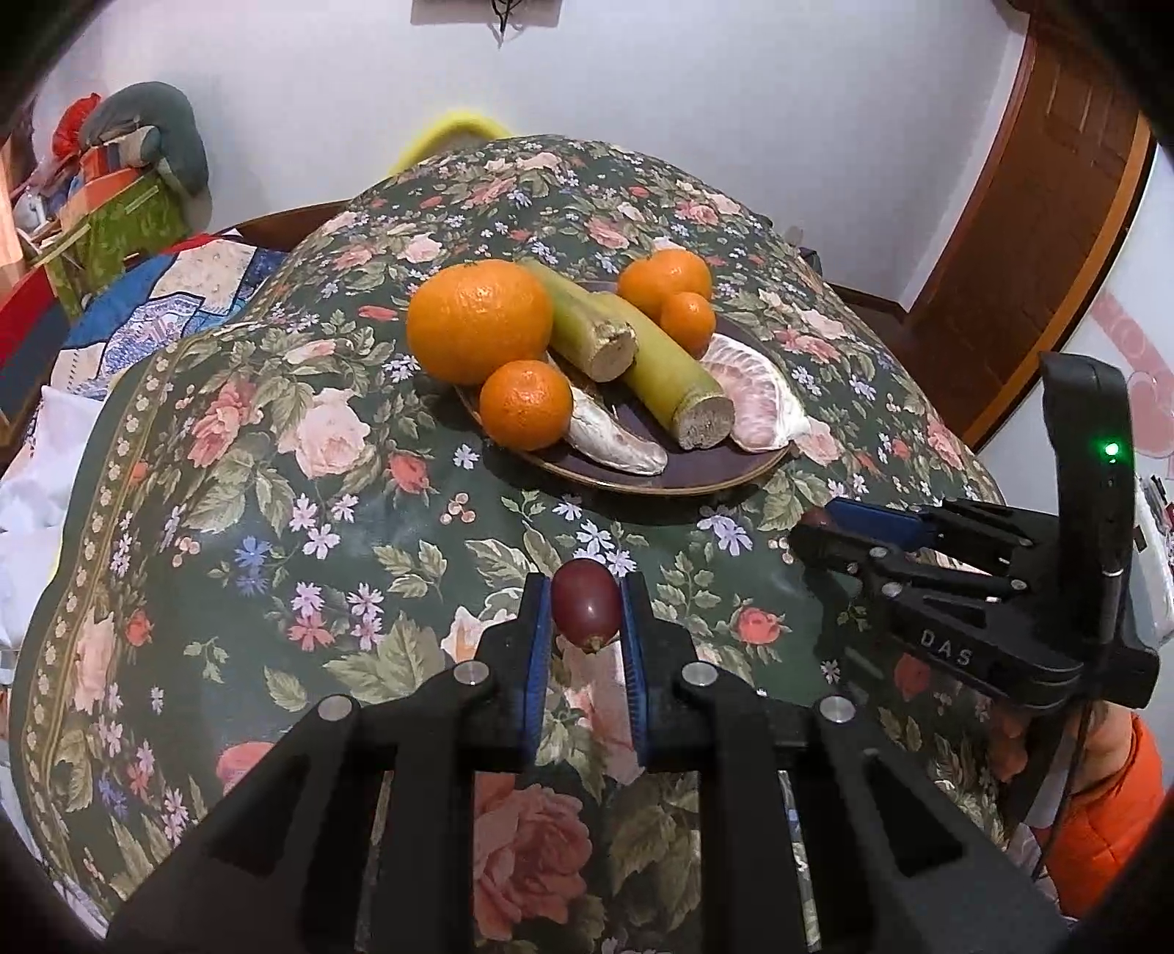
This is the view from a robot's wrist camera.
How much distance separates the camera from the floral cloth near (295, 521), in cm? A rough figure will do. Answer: 16 centimeters
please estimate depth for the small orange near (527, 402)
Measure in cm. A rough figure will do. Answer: 16 centimeters
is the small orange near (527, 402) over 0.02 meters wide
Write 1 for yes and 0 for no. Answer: 1
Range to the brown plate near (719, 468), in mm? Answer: 204 millimeters
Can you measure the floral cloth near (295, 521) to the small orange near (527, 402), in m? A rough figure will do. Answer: 0.11 meters
